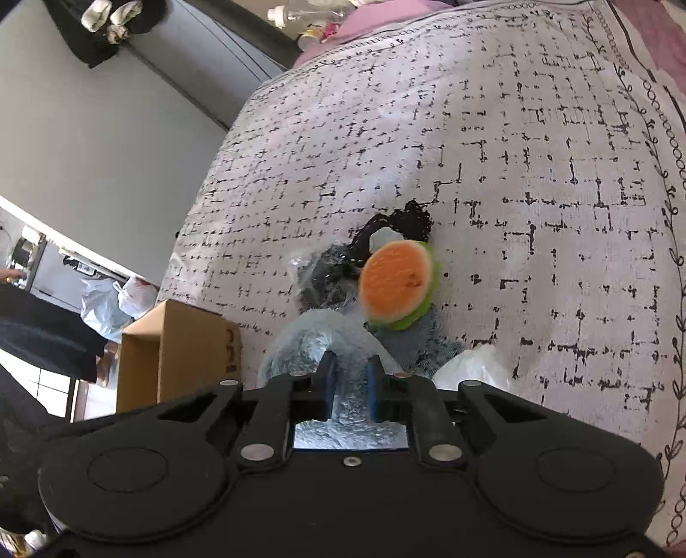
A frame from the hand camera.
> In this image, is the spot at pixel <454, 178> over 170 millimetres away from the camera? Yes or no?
yes
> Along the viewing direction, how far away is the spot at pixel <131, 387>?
327 millimetres
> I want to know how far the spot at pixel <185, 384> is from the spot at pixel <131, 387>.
152 millimetres
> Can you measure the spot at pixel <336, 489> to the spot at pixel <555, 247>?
215 millimetres
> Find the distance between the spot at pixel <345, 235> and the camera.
299 millimetres
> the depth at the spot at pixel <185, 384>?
259 millimetres
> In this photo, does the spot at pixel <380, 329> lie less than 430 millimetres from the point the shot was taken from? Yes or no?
yes
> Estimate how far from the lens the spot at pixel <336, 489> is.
47 millimetres
